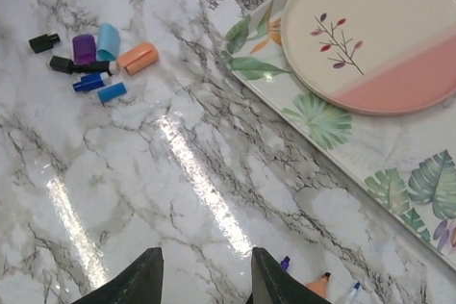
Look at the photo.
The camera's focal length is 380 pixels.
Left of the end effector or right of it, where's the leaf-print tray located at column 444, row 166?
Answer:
right
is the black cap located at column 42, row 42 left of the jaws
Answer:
Yes
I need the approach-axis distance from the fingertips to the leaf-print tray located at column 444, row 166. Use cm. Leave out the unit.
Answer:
18.3
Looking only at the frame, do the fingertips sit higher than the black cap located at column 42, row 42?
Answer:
No
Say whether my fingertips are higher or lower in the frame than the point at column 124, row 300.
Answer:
Higher
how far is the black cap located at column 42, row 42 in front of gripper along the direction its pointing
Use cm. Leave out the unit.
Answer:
34.8
